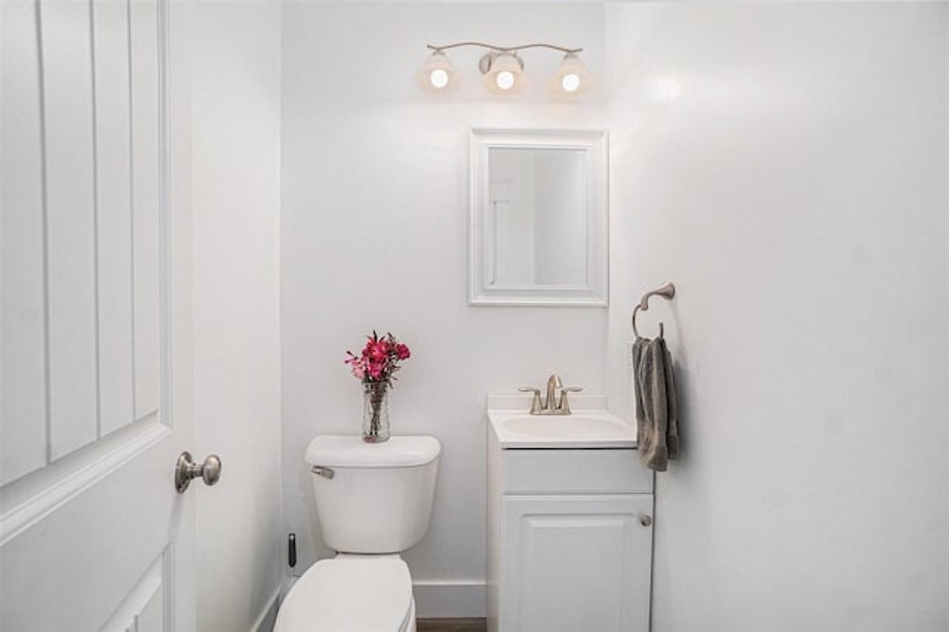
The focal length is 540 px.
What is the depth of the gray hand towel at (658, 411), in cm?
139.7
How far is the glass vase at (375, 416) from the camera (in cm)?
193.8
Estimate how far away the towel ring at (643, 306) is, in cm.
148.3
